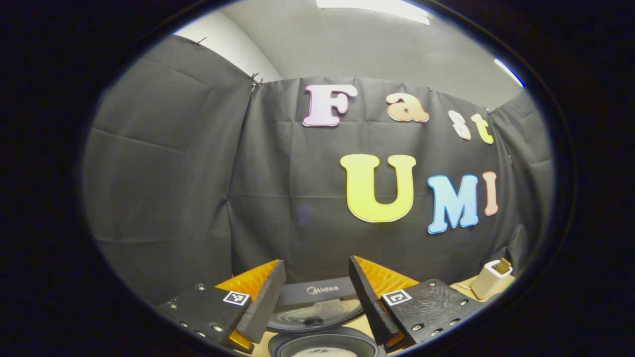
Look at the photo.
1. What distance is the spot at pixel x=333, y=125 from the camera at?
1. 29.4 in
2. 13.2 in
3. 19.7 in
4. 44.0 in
1. 29.4 in
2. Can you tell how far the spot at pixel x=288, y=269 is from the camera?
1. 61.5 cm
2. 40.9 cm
1. 61.5 cm
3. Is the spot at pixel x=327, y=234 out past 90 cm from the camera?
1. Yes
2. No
2. No
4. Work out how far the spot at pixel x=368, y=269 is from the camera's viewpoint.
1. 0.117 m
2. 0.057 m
1. 0.117 m
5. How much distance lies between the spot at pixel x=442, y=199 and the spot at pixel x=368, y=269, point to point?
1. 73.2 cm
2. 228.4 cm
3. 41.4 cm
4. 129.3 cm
1. 73.2 cm
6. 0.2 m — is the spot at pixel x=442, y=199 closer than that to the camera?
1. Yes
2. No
2. No
